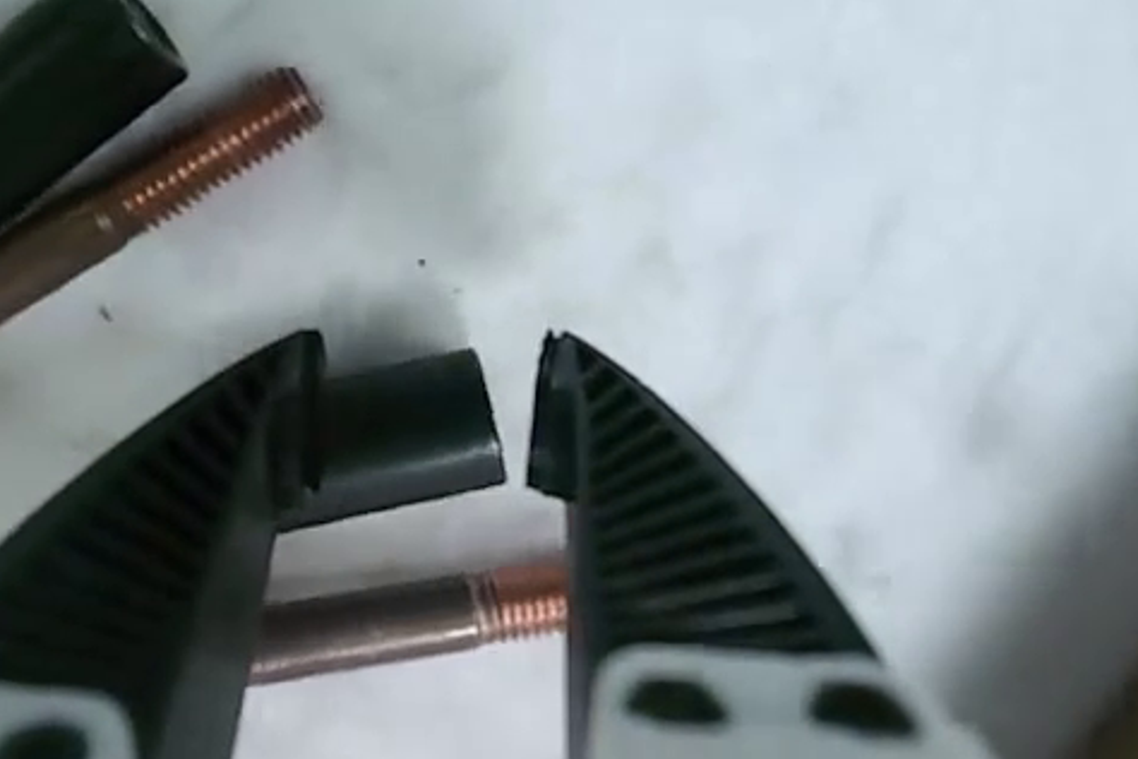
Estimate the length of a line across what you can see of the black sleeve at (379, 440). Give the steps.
Physical size ≈ 1.7 cm
Opposite edges: (364, 368), (394, 509)
Size in the image = sqrt((394 - 364)^2 + (509 - 368)^2) = 144 px
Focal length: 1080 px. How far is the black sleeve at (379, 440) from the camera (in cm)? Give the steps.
Distance = focal length * physical size / size in the image = 1080 * 1.7 / 144 = 12.8 cm
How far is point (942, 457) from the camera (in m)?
0.14
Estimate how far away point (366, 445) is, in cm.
12.7
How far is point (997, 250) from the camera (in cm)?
14.2
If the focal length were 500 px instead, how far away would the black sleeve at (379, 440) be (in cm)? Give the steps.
Distance = focal length * physical size / size in the image = 500 * 1.7 / 144 = 5.9 cm
